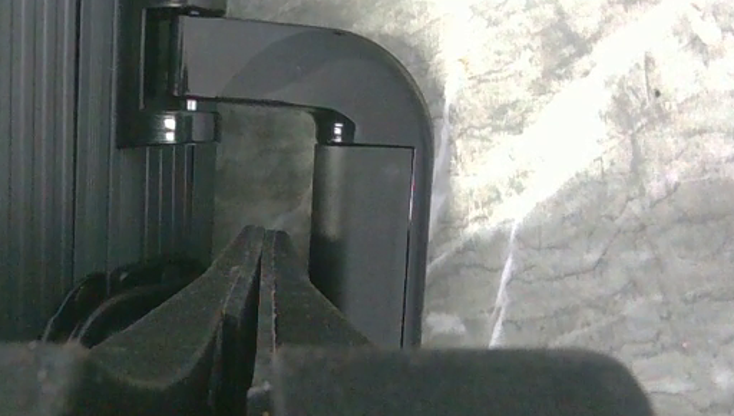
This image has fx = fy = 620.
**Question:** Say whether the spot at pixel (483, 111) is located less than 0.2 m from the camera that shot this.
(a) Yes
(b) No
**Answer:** a

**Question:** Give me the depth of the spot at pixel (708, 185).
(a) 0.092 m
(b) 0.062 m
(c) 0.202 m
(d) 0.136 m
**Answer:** d

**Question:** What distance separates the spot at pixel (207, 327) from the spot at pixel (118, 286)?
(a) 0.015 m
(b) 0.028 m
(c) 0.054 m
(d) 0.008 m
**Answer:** c

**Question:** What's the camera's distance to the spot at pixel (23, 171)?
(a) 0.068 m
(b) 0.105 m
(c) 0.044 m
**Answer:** b

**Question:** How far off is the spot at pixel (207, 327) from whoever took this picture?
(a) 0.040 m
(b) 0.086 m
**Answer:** b

